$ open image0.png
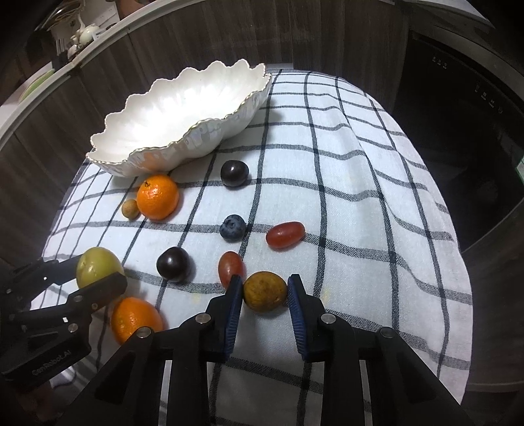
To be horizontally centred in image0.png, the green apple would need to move right.
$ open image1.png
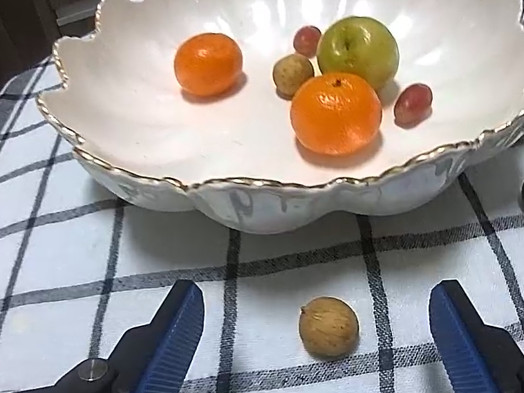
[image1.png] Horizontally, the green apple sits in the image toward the right.
